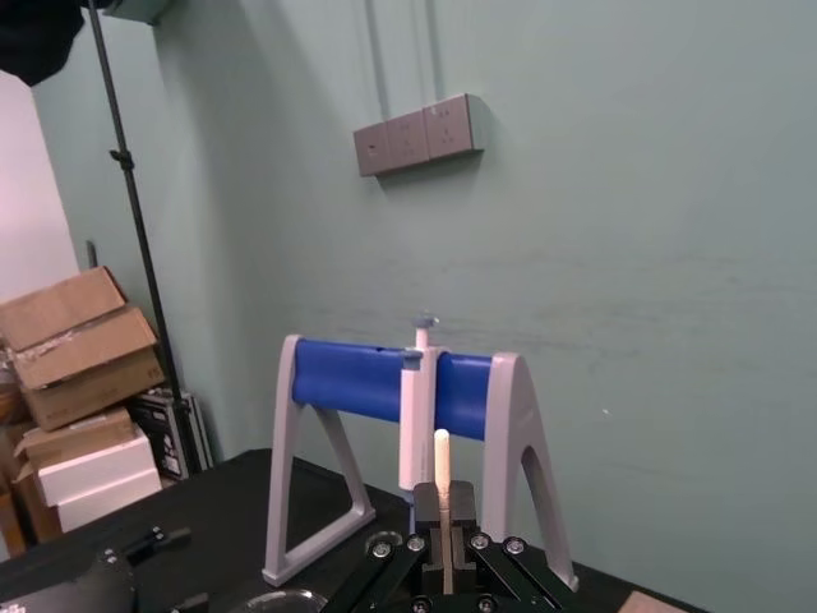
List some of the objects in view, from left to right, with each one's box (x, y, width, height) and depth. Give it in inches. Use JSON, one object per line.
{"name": "cardboard box", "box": [0, 421, 36, 63], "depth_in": 72.1}
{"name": "cardboard box", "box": [0, 267, 126, 84], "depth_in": 62.9}
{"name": "cardboard box", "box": [11, 305, 145, 85], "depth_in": 68.1}
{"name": "cardboard box", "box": [13, 464, 50, 79], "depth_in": 65.5}
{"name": "cardboard box", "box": [14, 407, 121, 63], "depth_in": 61.3}
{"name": "cardboard box", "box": [23, 349, 140, 81], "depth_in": 66.5}
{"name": "white box", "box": [38, 429, 118, 78], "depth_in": 61.2}
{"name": "white box", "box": [57, 469, 104, 62], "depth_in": 62.4}
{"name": "blue and white pipette stand", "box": [263, 317, 315, 272], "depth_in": 16.9}
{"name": "electrical wall socket", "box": [354, 123, 40, 53], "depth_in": 36.7}
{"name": "electrical wall socket", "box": [386, 110, 43, 59], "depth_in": 34.2}
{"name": "electrical wall socket", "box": [424, 95, 61, 65], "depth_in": 31.7}

